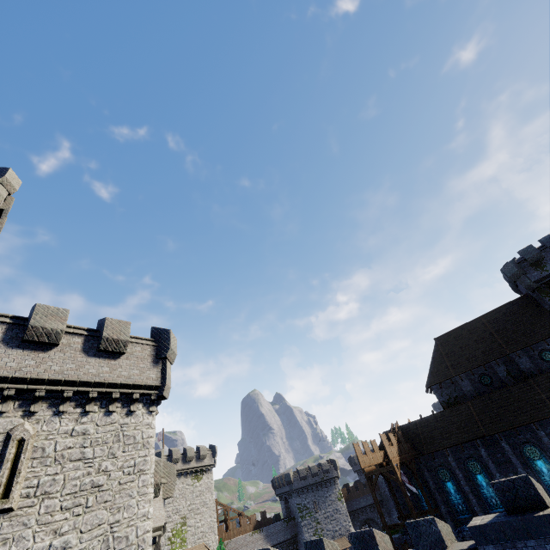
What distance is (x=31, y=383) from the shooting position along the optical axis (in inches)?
457

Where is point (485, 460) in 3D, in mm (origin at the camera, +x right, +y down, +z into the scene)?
(19651, 17320, 25719)

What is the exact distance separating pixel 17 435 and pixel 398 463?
2848cm

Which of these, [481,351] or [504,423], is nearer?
[504,423]

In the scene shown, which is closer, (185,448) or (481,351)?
(481,351)

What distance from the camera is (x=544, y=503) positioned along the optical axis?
9.58m

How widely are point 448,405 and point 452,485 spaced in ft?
25.4

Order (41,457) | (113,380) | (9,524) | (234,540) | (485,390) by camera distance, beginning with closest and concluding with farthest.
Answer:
1. (9,524)
2. (41,457)
3. (113,380)
4. (485,390)
5. (234,540)

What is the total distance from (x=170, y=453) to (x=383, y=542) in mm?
40950

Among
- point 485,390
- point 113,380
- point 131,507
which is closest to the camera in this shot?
point 131,507

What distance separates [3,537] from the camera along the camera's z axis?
9094 millimetres

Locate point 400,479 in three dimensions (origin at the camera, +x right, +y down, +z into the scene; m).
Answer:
(11.00, 18.03, 24.19)

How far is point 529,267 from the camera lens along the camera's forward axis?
3017 cm

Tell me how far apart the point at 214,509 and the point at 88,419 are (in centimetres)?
4401

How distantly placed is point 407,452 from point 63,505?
2945 centimetres

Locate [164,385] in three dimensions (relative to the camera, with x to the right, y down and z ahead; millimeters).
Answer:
(-6190, 6190, 15414)

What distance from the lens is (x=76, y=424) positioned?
477 inches

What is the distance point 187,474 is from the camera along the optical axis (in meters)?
44.0

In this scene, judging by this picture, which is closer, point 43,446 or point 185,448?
point 43,446

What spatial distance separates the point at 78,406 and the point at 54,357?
2467mm

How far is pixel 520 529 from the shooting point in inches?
368

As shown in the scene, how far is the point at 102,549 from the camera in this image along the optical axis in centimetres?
1052

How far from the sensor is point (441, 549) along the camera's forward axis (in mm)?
10945
